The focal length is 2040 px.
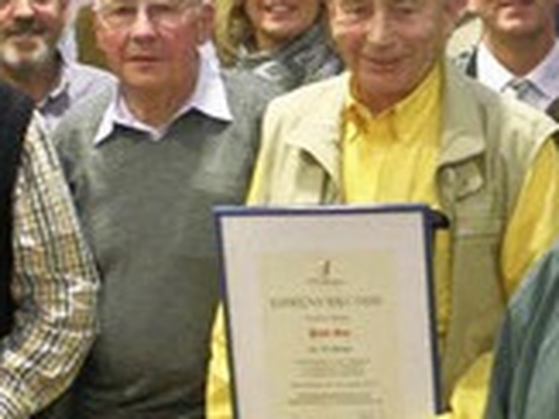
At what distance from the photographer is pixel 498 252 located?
283 centimetres

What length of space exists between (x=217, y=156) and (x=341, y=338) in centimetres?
43

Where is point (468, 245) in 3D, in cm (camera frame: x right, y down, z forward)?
(26, 5, 282)

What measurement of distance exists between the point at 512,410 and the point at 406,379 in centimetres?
30

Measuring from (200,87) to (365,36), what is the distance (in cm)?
41

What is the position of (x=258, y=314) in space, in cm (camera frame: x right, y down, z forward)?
(-3, 15, 287)

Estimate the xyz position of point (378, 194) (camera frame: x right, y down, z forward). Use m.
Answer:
(0.14, -0.02, 2.88)

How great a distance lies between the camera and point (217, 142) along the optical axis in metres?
3.14

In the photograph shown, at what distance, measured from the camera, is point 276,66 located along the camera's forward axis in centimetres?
360

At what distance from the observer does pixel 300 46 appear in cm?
361

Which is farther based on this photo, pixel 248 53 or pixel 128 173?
pixel 248 53

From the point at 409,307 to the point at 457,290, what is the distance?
0.08 metres

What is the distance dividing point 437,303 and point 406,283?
0.07 metres

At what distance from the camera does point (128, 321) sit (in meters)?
3.11

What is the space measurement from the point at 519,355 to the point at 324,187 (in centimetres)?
49

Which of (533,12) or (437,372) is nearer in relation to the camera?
(437,372)

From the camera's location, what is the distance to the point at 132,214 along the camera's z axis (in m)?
3.12

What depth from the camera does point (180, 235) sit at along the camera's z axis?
3.10 meters

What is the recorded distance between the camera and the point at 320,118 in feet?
9.69

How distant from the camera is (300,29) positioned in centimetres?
362

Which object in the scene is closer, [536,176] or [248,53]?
[536,176]
